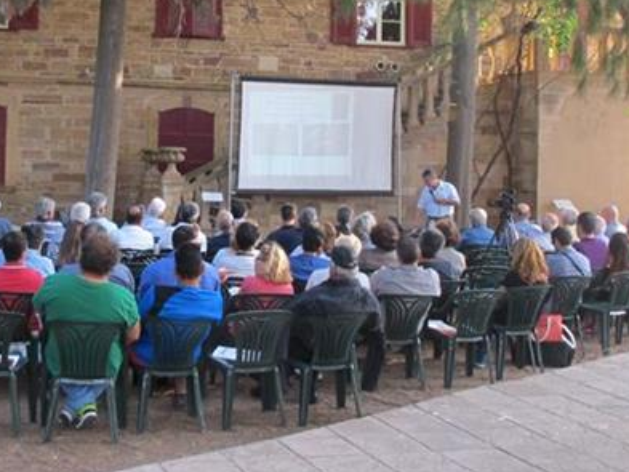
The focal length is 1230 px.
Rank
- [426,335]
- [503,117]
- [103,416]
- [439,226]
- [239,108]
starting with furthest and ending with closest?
1. [503,117]
2. [239,108]
3. [439,226]
4. [426,335]
5. [103,416]

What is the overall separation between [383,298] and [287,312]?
1230 millimetres

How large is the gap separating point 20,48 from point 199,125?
3.43 m

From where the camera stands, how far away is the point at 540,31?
48.5 feet

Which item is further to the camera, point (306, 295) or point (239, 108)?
point (239, 108)

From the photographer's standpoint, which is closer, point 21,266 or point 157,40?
point 21,266

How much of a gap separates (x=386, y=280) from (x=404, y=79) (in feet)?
43.6

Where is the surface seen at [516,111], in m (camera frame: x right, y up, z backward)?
(3.63, 2.27, -22.56)

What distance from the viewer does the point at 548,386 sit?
8797 millimetres

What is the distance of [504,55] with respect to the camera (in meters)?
22.8

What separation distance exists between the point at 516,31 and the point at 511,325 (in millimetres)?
11893

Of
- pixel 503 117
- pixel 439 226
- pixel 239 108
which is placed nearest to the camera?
pixel 439 226

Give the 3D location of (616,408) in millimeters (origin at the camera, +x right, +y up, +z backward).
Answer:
(1914, -1087, -8167)

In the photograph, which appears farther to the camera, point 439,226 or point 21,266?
point 439,226

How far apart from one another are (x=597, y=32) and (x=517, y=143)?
49.5 feet

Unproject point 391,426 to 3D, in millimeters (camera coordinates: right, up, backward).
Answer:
(442, -1107, -7407)

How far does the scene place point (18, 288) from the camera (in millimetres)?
7547

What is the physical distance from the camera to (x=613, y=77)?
785 cm

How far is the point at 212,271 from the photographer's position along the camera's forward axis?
765 centimetres

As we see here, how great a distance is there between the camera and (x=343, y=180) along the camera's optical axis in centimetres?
2009

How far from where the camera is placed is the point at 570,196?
72.2 feet

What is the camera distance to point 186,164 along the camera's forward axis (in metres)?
21.7

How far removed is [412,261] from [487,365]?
1457 mm
